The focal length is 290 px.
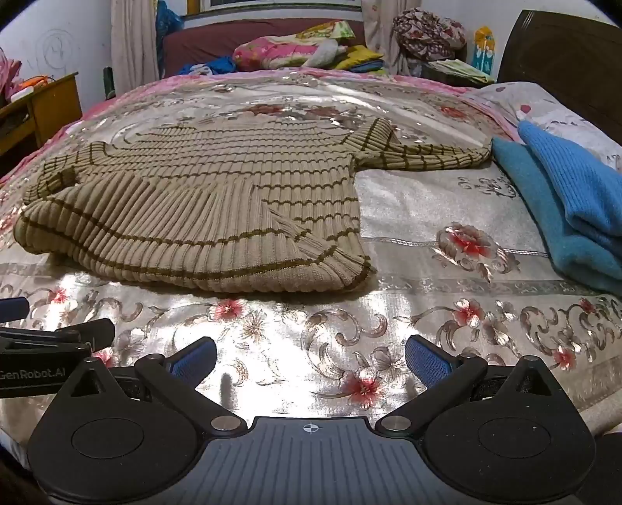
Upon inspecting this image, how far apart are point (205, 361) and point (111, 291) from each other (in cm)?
15.7

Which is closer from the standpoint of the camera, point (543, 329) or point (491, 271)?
point (543, 329)

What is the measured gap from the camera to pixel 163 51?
1.63 metres

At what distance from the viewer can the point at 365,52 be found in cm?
150.2

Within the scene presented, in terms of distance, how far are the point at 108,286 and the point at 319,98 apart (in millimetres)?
620

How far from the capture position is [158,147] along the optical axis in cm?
37.8

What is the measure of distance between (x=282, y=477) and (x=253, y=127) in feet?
1.57

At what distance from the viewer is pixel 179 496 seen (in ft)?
0.11

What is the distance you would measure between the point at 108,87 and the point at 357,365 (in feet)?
9.06

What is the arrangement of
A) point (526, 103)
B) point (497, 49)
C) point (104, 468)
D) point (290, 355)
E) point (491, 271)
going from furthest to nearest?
point (497, 49), point (526, 103), point (491, 271), point (290, 355), point (104, 468)

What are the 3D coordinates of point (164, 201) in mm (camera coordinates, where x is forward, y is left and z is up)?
(244, 139, 62)

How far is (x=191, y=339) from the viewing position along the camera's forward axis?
18.0 cm

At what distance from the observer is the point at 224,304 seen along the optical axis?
200mm

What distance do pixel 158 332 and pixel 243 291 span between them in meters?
0.07

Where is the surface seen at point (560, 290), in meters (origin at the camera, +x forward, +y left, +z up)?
(0.223, -0.263, -0.024)

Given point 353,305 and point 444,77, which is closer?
point 353,305

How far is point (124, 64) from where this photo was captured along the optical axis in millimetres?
1487

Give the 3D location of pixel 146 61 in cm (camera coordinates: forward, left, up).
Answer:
(157.9, 130.2, 162.3)

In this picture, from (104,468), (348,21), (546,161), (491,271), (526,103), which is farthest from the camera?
(348,21)

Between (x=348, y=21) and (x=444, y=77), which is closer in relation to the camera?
(x=444, y=77)

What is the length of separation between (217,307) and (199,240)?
0.180 feet

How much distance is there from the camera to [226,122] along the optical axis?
43.9 cm

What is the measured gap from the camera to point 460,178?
1.133ft
